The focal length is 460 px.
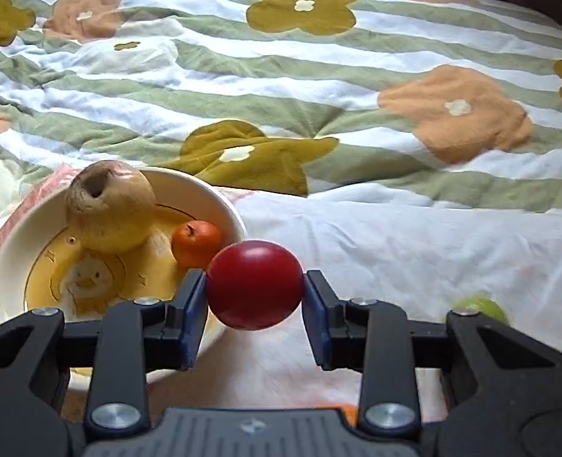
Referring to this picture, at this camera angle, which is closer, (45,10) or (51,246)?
(51,246)

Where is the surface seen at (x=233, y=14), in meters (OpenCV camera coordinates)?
(-0.109, -0.505, 1.021)

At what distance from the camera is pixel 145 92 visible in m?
0.859

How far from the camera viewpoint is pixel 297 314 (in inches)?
13.05

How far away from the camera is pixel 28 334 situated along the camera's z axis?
0.275 feet

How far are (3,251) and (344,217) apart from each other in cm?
28.4

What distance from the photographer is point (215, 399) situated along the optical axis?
29.0 centimetres

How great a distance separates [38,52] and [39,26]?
14.1 centimetres

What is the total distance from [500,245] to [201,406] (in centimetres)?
26.9

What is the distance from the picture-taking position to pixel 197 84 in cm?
87.1

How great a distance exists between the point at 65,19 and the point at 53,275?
101.6 cm

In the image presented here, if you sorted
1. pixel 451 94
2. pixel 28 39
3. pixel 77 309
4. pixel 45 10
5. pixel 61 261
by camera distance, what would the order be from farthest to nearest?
pixel 45 10
pixel 28 39
pixel 451 94
pixel 61 261
pixel 77 309

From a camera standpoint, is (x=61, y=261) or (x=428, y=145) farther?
(x=428, y=145)

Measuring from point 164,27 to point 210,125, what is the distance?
38.2 centimetres

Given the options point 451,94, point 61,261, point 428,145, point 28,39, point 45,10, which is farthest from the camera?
point 45,10

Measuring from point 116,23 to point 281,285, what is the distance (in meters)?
1.119

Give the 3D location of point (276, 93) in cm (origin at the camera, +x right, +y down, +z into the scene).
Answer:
(-0.7, -24.8, 83.6)

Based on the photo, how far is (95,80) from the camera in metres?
0.891

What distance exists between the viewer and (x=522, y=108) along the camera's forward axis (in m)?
0.786

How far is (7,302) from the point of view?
30.6 centimetres

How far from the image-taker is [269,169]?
68.5 centimetres

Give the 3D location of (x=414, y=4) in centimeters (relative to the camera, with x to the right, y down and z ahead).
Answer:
(34.5, -55.4, 104.4)

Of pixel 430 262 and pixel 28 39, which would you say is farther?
pixel 28 39
